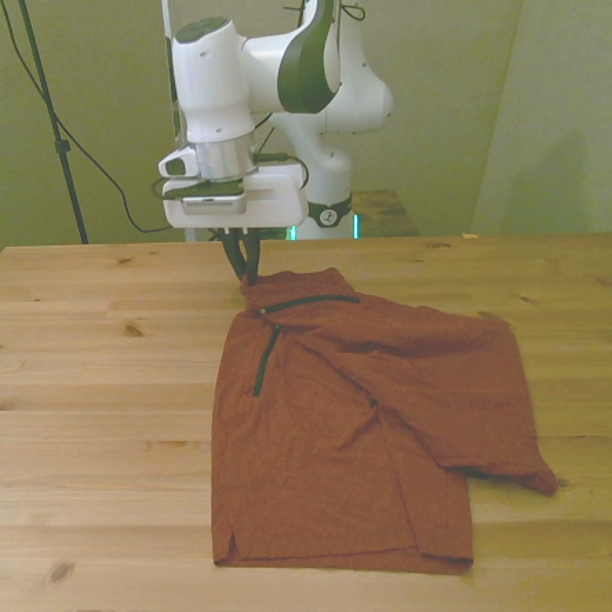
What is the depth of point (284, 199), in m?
0.684
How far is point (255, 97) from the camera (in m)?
0.687
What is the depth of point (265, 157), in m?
0.678
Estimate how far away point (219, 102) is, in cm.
62.6
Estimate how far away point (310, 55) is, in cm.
63.5
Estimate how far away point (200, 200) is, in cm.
72.9
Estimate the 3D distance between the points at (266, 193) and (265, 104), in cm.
11.5
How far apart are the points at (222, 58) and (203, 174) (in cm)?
14.0
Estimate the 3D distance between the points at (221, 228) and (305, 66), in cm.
23.6
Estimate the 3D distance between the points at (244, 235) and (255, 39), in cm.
25.0
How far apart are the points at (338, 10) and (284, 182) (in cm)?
24.6
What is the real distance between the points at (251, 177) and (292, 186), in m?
0.055
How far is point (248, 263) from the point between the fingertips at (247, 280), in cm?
3.8
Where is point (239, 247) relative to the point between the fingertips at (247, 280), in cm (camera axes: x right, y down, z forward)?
-1.2, -4.7, -2.9
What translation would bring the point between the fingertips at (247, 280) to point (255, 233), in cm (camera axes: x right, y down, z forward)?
1.1, -6.5, -4.1
